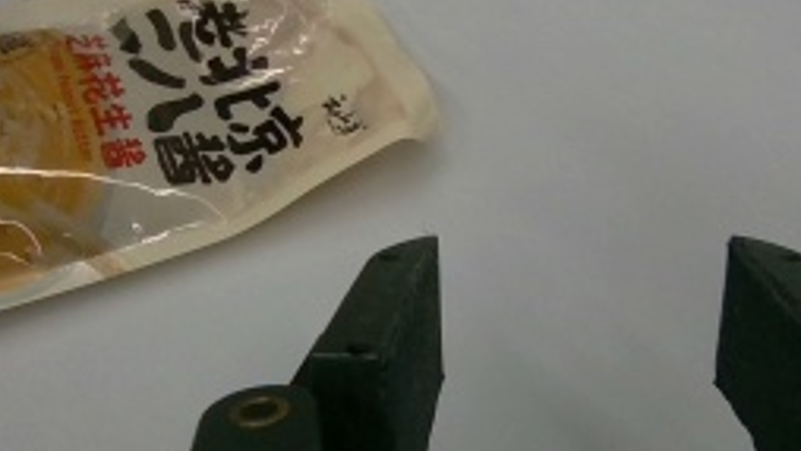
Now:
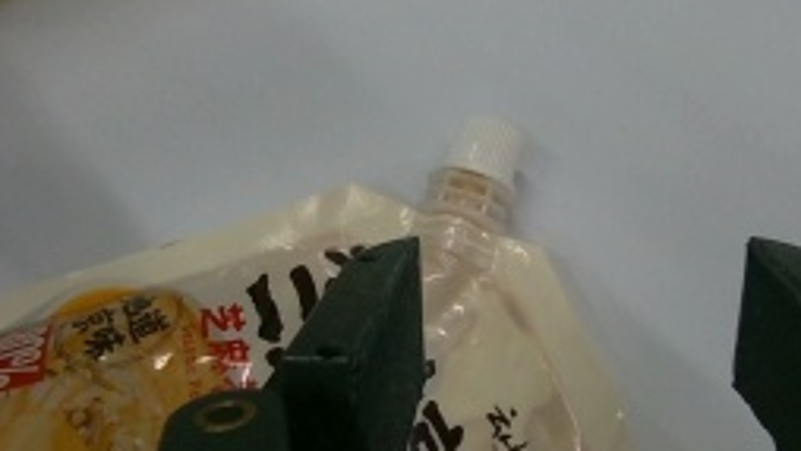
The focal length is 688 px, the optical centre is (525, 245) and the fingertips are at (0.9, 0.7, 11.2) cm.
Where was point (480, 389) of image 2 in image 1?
[316, 89]
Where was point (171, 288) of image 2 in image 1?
[36, 27]
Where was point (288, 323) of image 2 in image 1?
[146, 45]
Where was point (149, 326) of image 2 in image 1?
[17, 44]
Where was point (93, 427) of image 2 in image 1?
out of view
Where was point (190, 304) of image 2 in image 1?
[55, 33]
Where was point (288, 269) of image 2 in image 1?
[144, 11]
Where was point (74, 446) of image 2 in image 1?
out of view
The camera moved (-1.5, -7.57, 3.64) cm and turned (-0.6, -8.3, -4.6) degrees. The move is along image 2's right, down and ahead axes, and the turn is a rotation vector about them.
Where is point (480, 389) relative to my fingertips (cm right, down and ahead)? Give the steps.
Same point in image 1: (316, 89)
Lens distortion: small
Corrected for the turn = (316, 89) rotated by (0.6, 8.3, 4.6) degrees = (433, 74)
Disparity in y = 74 - 389 = -315 px
Pixels from centre = 74 - 245 = -171 px
Depth = (focal length * move down - pixels from centre * move ahead) / disparity = (688 * (-7.57) - (-171) * 3.64) / (-315) = (-5208.16 - (-622.44)) / (-315) = -4585.72 / (-315) = 14.6 cm
Right of the camera = (x - centre x) * depth / focal length = (480 - 525) * 14.6 / 688 = -1.0 cm
Down from the camera = (y - centre y) * depth / focal length = (389 - 245) * 14.6 / 688 = 3.1 cm
Offset = (right, down, depth) - fingertips = (-1.0, 3.1, 14.6) - (0.9, 0.7, 11.2) = (-1.9, 2.4, 3.4) cm
Between the fingers? no
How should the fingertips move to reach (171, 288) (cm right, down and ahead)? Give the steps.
Same point in image 1: (36, 27)
Lens distortion: small
Corrected for the turn = (36, 27) rotated by (0.6, 8.3, 4.6) degrees = (189, 6)
Disparity in y = 6 - 288 = -282 px
Pixels from centre = 6 - 245 = -239 px
Depth = (focal length * move down - pixels from centre * move ahead) / disparity = (688 * (-7.57) - (-239) * 3.64) / (-282) = (-5208.16 - (-869.96)) / (-282) = -4338.2 / (-282) = 15.4 cm
Right of the camera = (x - centre x) * depth / focal length = (171 - 525) * 15.4 / 688 = -7.9 cm
Down from the camera = (y - centre y) * depth / focal length = (288 - 245) * 15.4 / 688 = 1.0 cm
Offset = (right, down, depth) - fingertips = (-7.9, 1.0, 15.4) - (0.9, 0.7, 11.2) = (-8.8, 0.3, 4.2) cm
Between the fingers? no
